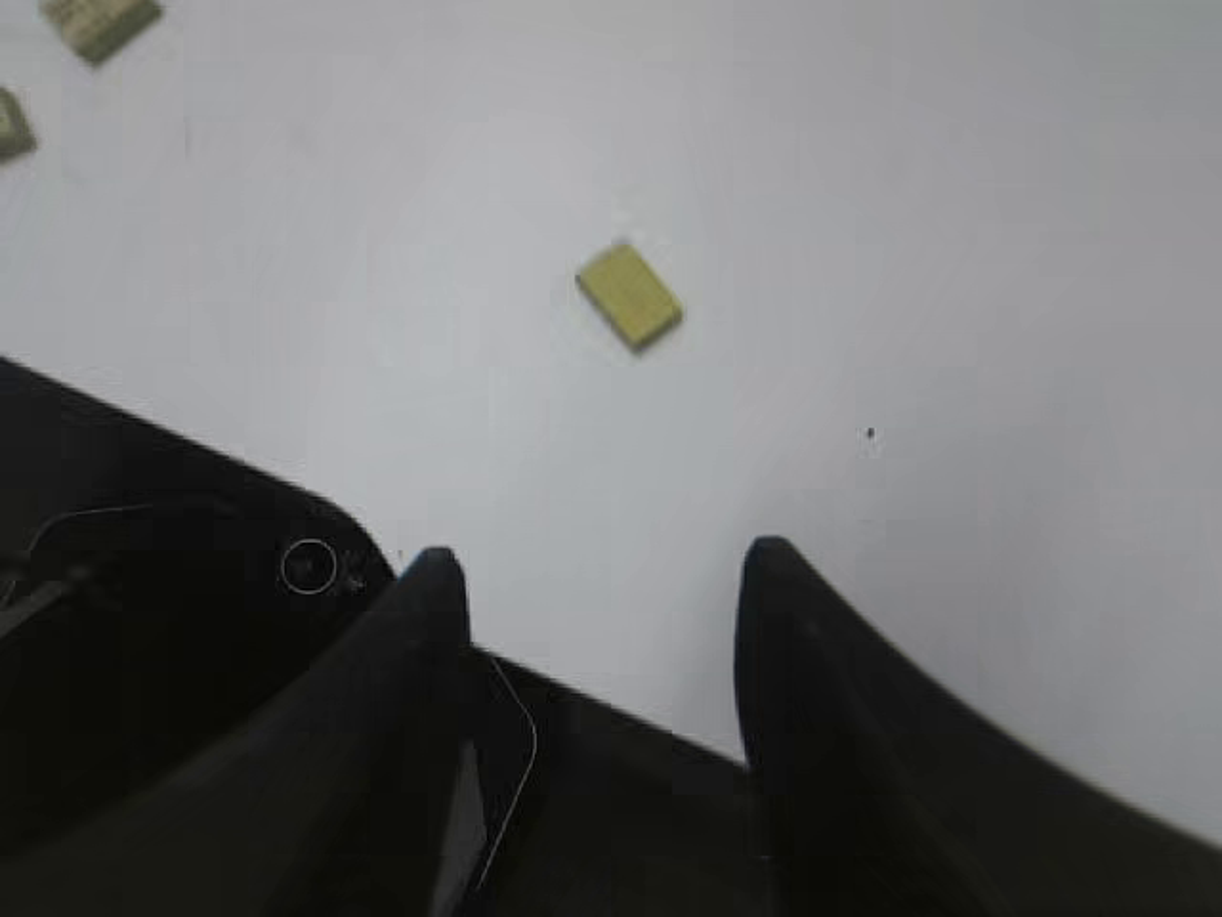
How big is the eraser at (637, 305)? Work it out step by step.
Actual span ≈ 3.4 cm
Opposite edges: (595, 255), (663, 335)
Span in pixels = √((663 − 595)² + (335 − 255)²) = 105 px
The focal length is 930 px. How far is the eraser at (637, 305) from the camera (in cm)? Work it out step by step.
Distance from the camera = focal length × actual span ÷ span in pixels = 930 × 3.4 ÷ 105 = 30.1 cm
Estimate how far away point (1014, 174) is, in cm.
31.4
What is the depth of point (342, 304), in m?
0.312
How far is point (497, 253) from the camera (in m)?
0.313
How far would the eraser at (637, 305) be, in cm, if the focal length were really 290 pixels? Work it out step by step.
Distance from the camera = focal length × actual span ÷ span in pixels = 290 × 3.4 ÷ 105 = 9.4 cm
